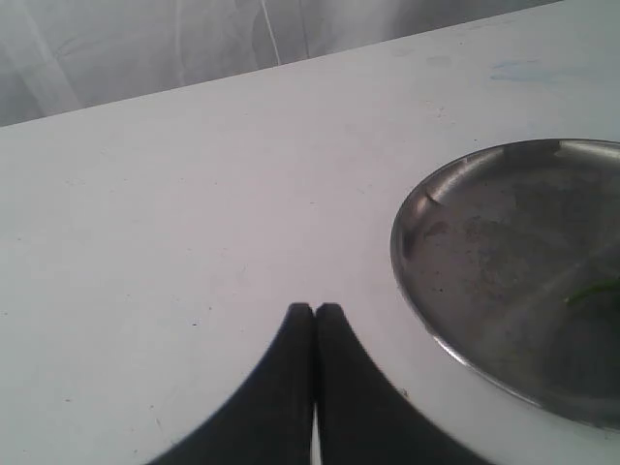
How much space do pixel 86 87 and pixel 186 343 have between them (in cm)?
56.2

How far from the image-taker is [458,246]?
33.7 centimetres

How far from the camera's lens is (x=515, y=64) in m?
0.60

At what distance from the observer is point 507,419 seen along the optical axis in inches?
9.30

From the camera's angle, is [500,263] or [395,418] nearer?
[395,418]

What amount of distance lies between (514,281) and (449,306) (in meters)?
0.05

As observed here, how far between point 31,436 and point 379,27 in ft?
2.27

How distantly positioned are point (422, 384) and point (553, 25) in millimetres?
633

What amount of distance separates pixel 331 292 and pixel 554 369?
0.14 metres

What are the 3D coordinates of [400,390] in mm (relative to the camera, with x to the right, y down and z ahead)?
(49, 96, 257)

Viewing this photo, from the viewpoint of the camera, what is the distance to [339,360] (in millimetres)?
87

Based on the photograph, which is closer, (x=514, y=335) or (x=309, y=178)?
(x=514, y=335)

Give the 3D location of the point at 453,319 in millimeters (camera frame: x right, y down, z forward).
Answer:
(87, 65, 288)

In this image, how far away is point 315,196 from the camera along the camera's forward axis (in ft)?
1.39

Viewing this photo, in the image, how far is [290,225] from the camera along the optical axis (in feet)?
1.30

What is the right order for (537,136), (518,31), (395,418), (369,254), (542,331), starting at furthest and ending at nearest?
(518,31), (537,136), (369,254), (542,331), (395,418)

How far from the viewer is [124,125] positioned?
642 millimetres

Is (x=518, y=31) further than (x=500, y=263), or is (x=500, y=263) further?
(x=518, y=31)

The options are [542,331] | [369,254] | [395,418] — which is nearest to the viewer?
[395,418]

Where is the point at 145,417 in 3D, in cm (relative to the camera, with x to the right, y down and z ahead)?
(-9.2, 11.6, 27.2)

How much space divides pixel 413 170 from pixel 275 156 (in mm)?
147

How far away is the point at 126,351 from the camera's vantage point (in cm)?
31.4

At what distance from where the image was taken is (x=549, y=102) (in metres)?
0.49
